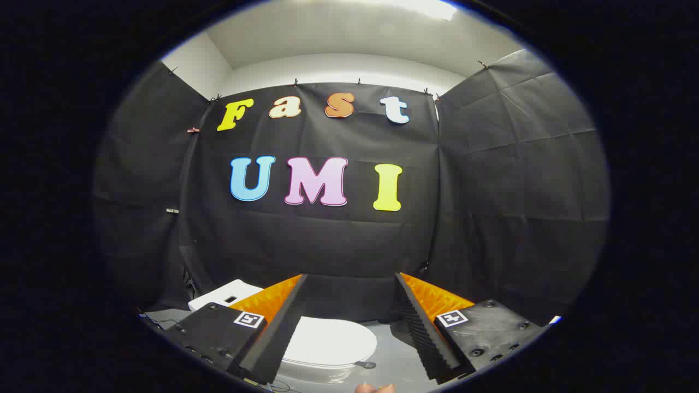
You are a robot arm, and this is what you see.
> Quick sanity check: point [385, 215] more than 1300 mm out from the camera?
No.
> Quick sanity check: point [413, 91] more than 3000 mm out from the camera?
No.
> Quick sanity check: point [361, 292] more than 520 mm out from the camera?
Yes.
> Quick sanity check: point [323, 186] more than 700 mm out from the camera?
Yes.
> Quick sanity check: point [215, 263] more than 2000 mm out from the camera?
No.
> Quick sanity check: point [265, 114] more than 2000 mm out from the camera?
No.
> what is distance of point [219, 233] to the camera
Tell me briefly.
Maybe 940 mm.
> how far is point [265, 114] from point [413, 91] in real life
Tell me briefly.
roughly 1141 mm
